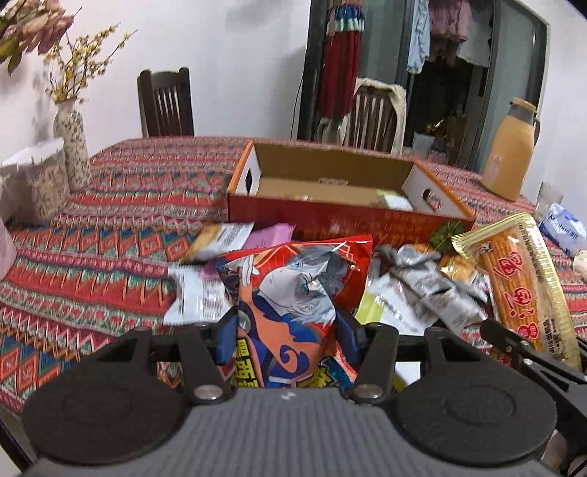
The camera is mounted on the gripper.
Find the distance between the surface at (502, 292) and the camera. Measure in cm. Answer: Estimated at 17.6 cm.
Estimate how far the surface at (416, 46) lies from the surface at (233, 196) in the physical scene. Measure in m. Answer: I'd say 2.661 m.
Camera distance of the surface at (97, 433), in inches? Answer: 1.4 in or so.
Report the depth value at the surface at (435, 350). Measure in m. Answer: Somewhere near 0.077 m.
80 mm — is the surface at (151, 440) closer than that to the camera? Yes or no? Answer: Yes
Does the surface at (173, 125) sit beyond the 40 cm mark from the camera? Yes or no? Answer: Yes
